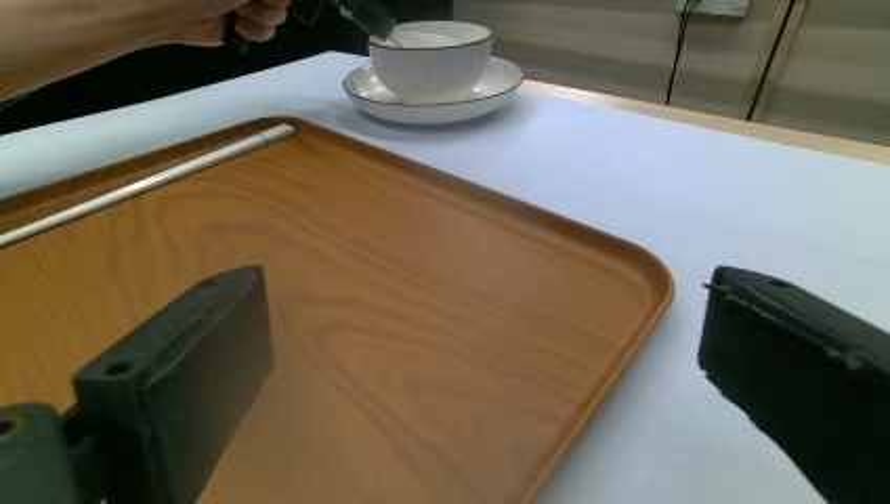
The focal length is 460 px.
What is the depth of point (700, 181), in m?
0.322
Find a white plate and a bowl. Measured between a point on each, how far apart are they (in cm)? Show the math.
White plate: at (479, 99), depth: about 38.9 cm
Bowl: at (431, 68), depth: about 38.5 cm
Gap in the image plane: about 4.8 cm
Depth gap = 38.9 - 38.5 = 0.4 cm
Total distance = sqrt(gap in the image plane^2 + depth gap^2) = sqrt(4.8^2 + 0.4^2) = 4.8 cm
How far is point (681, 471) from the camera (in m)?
0.161
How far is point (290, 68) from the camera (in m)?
0.603
